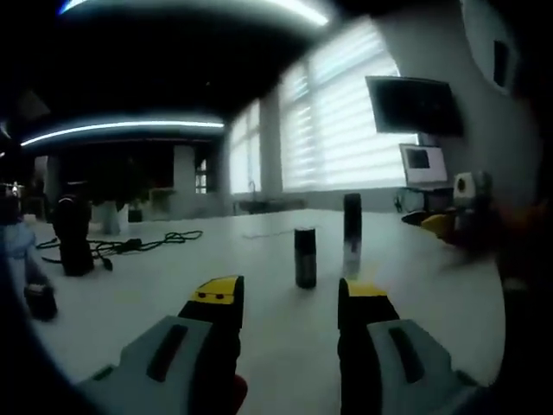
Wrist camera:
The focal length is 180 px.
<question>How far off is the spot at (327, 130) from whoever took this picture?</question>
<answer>about 1.74 m</answer>
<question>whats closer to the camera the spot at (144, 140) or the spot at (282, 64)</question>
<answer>the spot at (282, 64)</answer>
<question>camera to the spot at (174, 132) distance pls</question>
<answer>about 3.19 m</answer>
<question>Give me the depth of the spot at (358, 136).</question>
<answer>about 1.44 m</answer>
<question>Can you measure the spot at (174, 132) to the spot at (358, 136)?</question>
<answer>about 3.52 m</answer>
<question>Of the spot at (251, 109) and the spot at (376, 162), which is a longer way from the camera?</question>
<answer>the spot at (251, 109)</answer>
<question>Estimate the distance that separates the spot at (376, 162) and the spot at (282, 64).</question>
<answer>about 2.09 m</answer>
